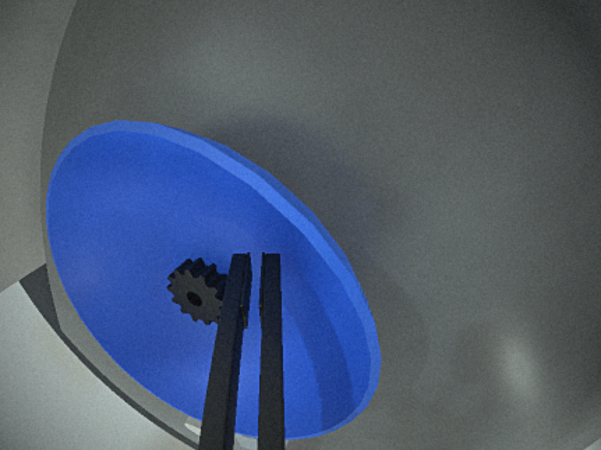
[request] In this picture, how far from the camera is the bowl at column 209, row 216 (millimetres)? No need to be exact. Return JSON.
[reply] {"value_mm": 127}
[request] How far is the surface at column 310, row 205 from me, looking through this camera (millimetres)? No need to be exact. Return JSON.
[reply] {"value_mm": 116}
[request] Tell me the distance between the camera and the gear at column 200, row 286. Answer in millimetres. No need to be exact. Return JSON.
[reply] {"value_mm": 129}
[request] how far is it the surface at column 271, row 102 to the gear at column 200, row 286
Answer in millimetres. No need to be exact. Return JSON.
[reply] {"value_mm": 99}
